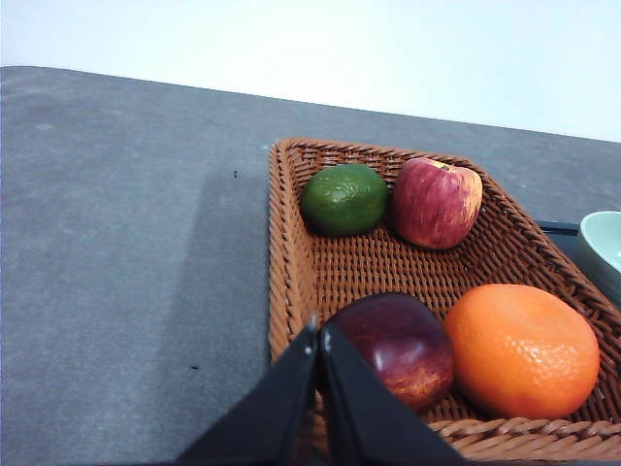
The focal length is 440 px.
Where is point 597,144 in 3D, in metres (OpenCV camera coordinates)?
(0.484, -0.156, 0.782)

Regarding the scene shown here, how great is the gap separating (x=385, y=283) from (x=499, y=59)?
0.54m

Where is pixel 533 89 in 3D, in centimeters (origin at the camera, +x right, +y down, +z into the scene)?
(35.0, -23.7, 73.9)

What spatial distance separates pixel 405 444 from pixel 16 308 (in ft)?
0.91

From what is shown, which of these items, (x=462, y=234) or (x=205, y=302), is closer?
(x=205, y=302)

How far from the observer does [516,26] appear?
679 millimetres

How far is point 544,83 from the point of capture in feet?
2.41

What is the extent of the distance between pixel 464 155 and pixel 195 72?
0.42 m

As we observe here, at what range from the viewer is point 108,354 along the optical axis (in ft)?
0.82

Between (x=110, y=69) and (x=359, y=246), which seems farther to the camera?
(x=110, y=69)

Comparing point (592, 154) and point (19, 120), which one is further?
point (592, 154)

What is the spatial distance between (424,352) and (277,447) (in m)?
0.14

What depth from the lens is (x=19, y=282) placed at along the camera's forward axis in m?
0.28

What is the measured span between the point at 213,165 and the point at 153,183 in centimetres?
7.3

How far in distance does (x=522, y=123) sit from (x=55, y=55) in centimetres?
75.0

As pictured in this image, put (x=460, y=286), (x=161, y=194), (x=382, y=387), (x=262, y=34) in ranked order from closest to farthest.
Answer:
(x=382, y=387), (x=460, y=286), (x=161, y=194), (x=262, y=34)

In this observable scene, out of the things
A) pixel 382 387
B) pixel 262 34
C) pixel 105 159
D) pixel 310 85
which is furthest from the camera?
pixel 310 85

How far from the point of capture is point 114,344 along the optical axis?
10.10 inches

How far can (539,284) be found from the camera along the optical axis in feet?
0.98

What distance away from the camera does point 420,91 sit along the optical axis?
0.72 metres

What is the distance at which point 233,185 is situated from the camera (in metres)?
0.44

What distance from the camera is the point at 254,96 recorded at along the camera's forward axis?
697mm

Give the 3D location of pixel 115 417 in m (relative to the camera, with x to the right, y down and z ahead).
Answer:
(-0.102, 0.092, 0.219)
